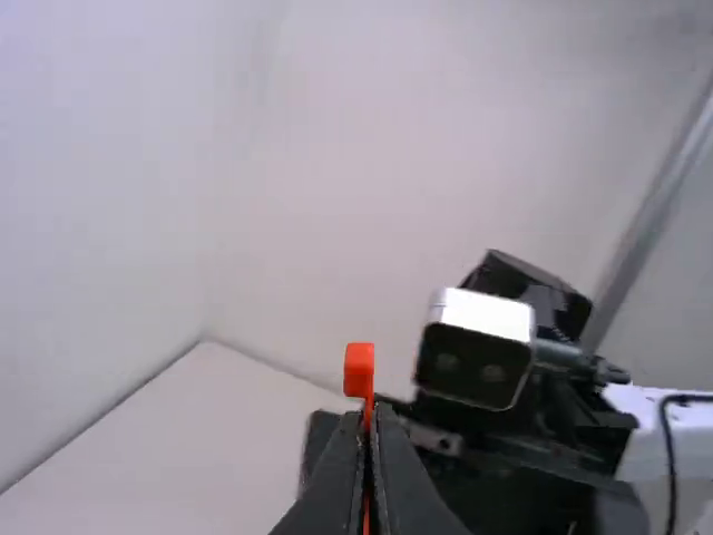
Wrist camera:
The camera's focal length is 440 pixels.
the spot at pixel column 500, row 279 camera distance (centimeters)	26.2
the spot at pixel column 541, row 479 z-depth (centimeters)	17.9
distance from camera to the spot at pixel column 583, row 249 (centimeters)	84.3
